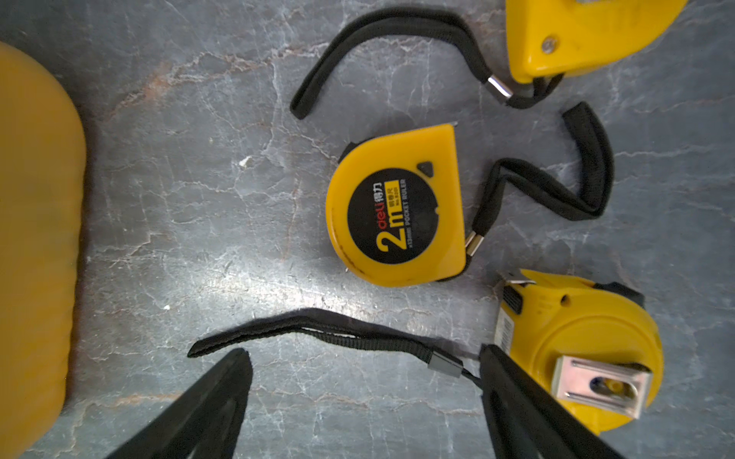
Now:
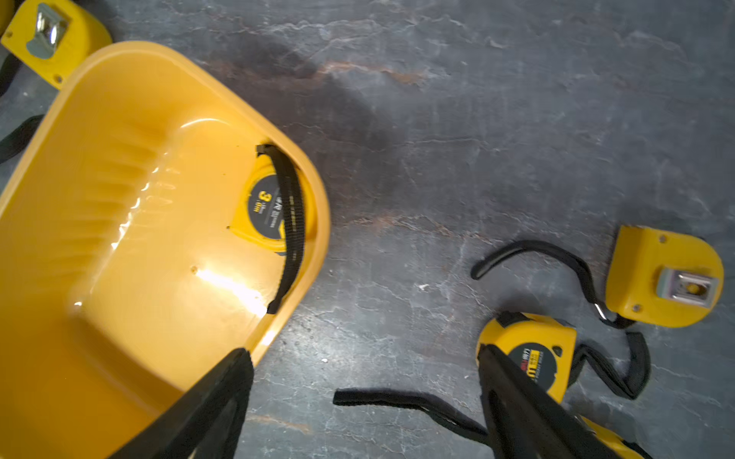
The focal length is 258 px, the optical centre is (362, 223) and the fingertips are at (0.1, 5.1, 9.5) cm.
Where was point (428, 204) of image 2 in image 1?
[205, 31]
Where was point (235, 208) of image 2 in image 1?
out of view
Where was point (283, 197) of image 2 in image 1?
out of view
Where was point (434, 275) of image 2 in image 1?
[252, 138]
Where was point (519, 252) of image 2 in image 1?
[354, 48]
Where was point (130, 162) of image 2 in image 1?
out of view
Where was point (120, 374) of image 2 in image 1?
out of view
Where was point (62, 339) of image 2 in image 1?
out of view
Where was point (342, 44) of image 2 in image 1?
out of view
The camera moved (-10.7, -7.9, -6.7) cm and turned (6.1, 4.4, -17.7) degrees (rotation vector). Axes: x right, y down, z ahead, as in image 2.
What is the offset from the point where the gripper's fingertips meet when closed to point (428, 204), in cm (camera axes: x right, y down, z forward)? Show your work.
Match in image 1: (205, 31)
Lens distortion: small
Corrected for the turn = (205, 31) rotated by (-6.1, -4.4, 17.7) degrees = (251, 25)
Disparity in y = 25 - 204 = -179 px
Pixels from centre = 25 - 223 = -198 px
Depth = (focal length * move down - pixels from centre * move ahead) / disparity = (258 * (-7.9) - (-198) * (-6.7)) / (-179) = (-2038.2 - 1326.6) / (-179) = -3364.8 / (-179) = 18.8 cm
Right of the camera = (x - centre x) * depth / focal length = (428 - 362) * 18.8 / 258 = 4.8 cm
Down from the camera = (y - centre y) * depth / focal length = (204 - 223) * 18.8 / 258 = -1.4 cm
Offset = (right, down, depth) - fingertips = (4.8, -1.4, 18.8) - (0.1, 5.1, 9.5) = (4.7, -6.5, 9.3) cm
Between the fingers? no
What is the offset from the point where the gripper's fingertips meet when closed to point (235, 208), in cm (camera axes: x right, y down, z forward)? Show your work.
Match in image 1: out of view, so can't triangulate
Depth ~ 17.8 cm
Right of the camera = (x - centre x) * depth / focal length = (235 - 362) * 17.8 / 258 = -8.8 cm
Down from the camera = (y - centre y) * depth / focal length = (208 - 223) * 17.8 / 258 = -1.0 cm
Offset = (right, down, depth) - fingertips = (-8.8, -1.0, 17.8) - (0.1, 5.1, 9.5) = (-8.9, -6.1, 8.3) cm
Between the fingers? no
